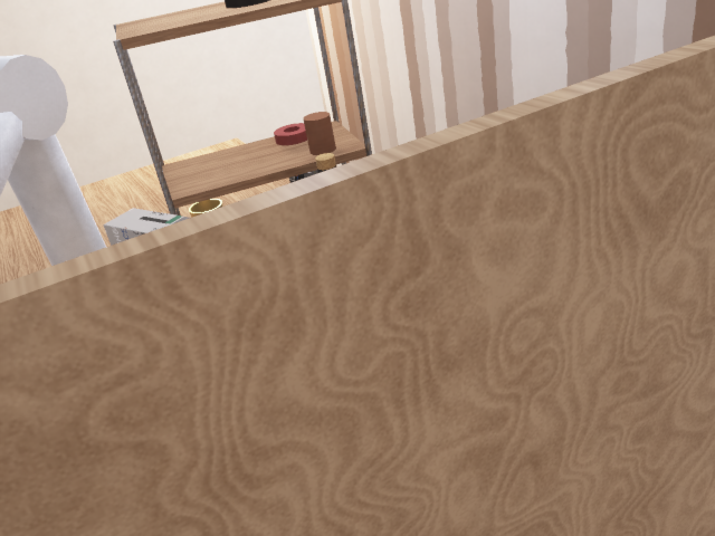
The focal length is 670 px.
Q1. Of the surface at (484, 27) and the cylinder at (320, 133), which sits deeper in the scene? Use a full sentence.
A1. Comparing the surface at (484, 27) with the cylinder at (320, 133), the object at greater depth is the surface at (484, 27).

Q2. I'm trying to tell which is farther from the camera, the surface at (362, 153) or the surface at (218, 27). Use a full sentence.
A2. Seen from the camera, of the surface at (362, 153) and the surface at (218, 27) the further one is the surface at (362, 153).

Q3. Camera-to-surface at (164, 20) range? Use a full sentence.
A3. Measured from the camera, the surface at (164, 20) is 107.9 centimeters away.

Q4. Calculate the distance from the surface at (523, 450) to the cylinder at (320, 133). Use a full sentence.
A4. Going straight from the surface at (523, 450) to the cylinder at (320, 133) covers 76.8 centimeters.

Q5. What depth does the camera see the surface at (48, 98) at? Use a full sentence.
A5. Along the camera's viewing axis, the surface at (48, 98) is 80.3 centimeters out.

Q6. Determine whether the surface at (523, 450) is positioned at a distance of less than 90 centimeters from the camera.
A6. Yes.

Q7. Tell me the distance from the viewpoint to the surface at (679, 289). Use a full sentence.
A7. The range from the camera to the surface at (679, 289) is 52.6 centimeters.

